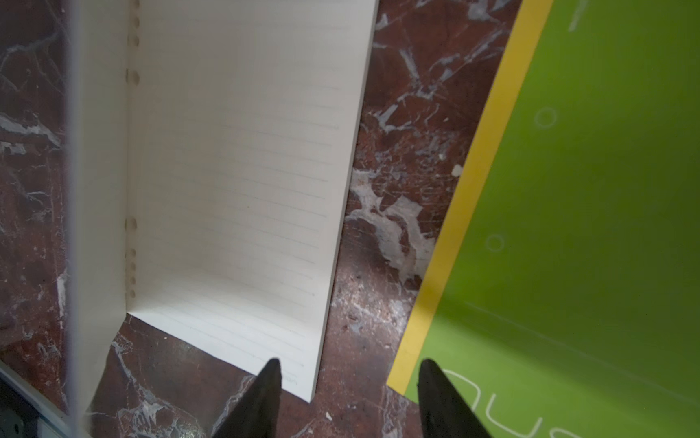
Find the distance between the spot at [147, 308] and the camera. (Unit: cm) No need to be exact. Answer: approx. 19 centimetres
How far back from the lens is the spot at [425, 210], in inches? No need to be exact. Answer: approx. 5 inches
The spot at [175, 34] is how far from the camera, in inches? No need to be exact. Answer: approx. 6 inches
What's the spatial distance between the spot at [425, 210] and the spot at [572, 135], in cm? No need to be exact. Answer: approx. 6 centimetres
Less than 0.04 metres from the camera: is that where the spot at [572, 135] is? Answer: no
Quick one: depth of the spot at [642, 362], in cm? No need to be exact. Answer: approx. 10 centimetres
